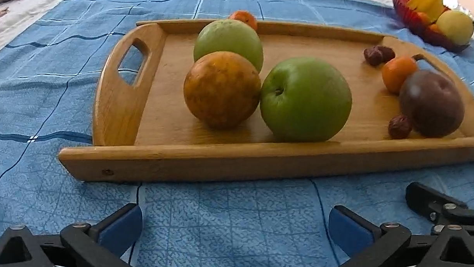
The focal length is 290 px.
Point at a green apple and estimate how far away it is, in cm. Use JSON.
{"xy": [306, 102], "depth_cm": 16.4}
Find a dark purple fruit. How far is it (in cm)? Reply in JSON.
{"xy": [429, 98], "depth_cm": 19.8}
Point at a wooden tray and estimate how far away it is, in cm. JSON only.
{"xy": [146, 136], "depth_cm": 19.8}
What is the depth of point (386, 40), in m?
0.371
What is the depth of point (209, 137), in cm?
20.2
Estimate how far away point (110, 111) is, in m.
0.186
